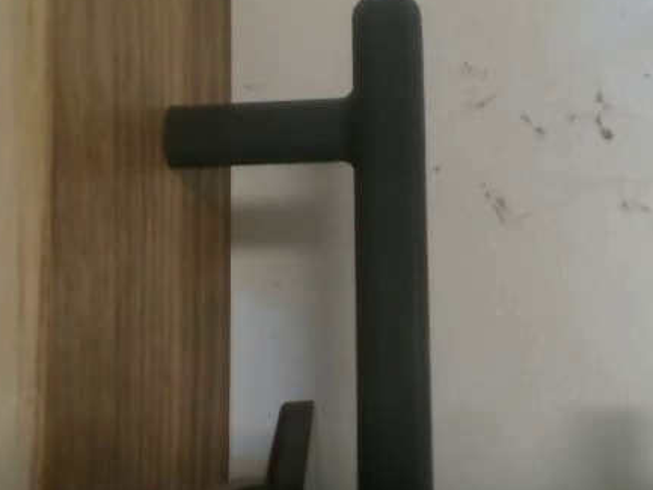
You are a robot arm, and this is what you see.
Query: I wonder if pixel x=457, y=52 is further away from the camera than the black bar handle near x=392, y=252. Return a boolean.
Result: true
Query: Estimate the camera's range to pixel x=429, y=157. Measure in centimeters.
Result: 25.6 cm
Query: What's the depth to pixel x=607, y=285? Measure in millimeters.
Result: 241 mm
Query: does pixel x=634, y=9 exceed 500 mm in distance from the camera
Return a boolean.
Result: false
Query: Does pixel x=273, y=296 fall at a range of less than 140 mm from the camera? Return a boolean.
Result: false
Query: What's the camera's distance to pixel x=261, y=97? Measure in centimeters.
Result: 26.7 cm
